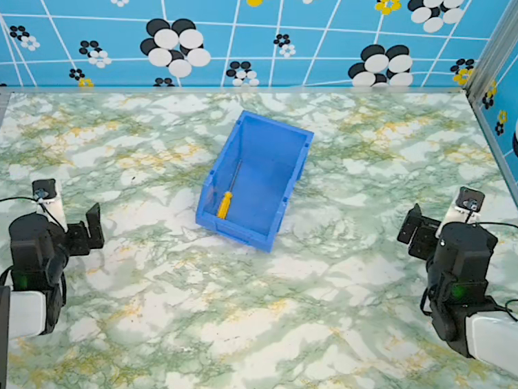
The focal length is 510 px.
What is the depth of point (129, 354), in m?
0.846
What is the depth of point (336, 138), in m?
1.136
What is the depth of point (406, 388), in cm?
80.7
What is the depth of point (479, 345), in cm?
62.1
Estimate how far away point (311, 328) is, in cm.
87.2
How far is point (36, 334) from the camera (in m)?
0.657
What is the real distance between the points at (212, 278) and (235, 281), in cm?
4.3
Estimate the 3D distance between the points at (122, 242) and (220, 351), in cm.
27.2
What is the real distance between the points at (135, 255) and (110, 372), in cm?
20.9
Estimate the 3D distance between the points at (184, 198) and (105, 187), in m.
0.168
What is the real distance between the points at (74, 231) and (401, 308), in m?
0.581
